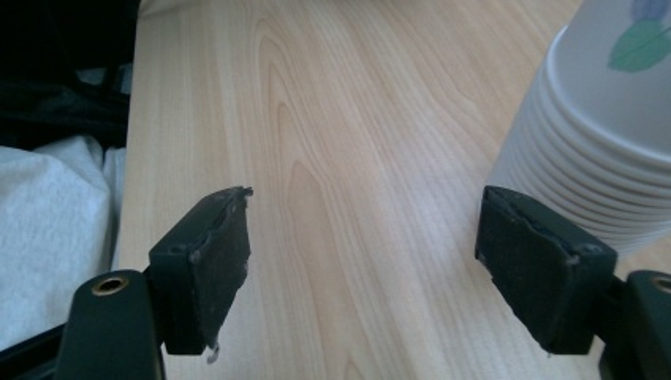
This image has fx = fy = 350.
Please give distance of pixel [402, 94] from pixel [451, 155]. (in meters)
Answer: 0.064 meters
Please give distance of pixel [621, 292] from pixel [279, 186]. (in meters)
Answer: 0.191 meters
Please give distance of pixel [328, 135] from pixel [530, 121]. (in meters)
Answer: 0.142 meters
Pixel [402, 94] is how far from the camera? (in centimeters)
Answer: 25.5 centimeters
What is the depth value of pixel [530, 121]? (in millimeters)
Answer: 127 millimeters
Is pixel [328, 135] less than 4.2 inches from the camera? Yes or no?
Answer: No
